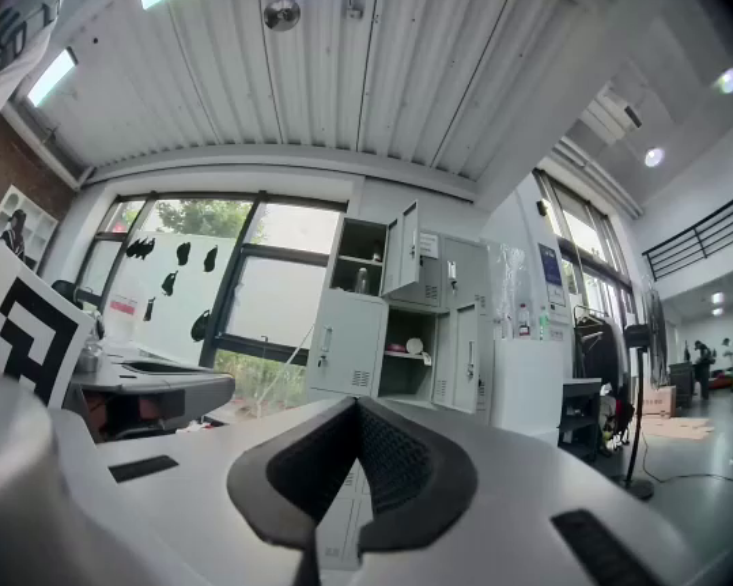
Which is closer: the point at (399, 133), the point at (463, 253)?
The point at (463, 253) is in front.
how far away is the point at (305, 226) from the camera in this shot
The point at (305, 226) sits about 1857 millimetres away.
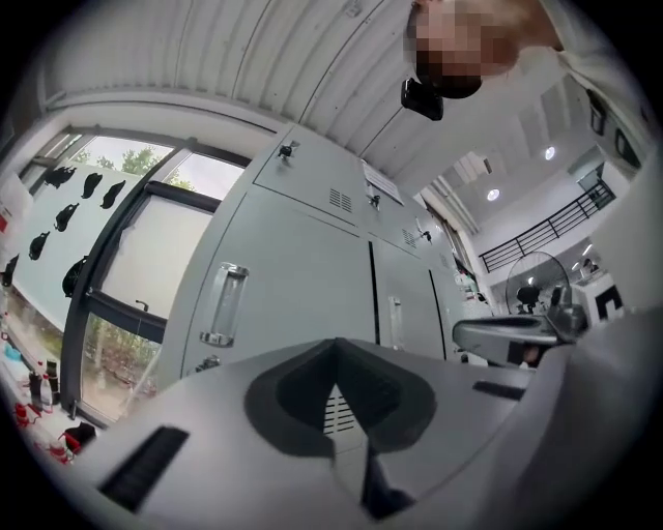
Which is closer: the point at (349, 319), the point at (386, 151)?
The point at (349, 319) is in front.
how far away is the point at (259, 208) from the camera in this shot
The point at (259, 208) sits about 254 millimetres away.
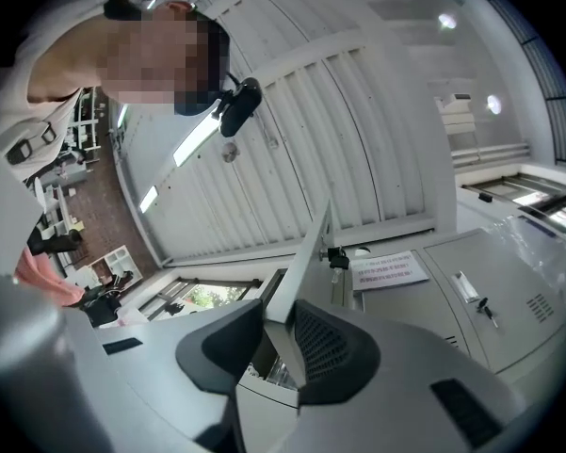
Which is closer: the point at (189, 287), the point at (316, 200)?
The point at (316, 200) is in front.
how far away is the point at (207, 205) from the camera in this shot
The point at (207, 205) sits about 2043 millimetres away.
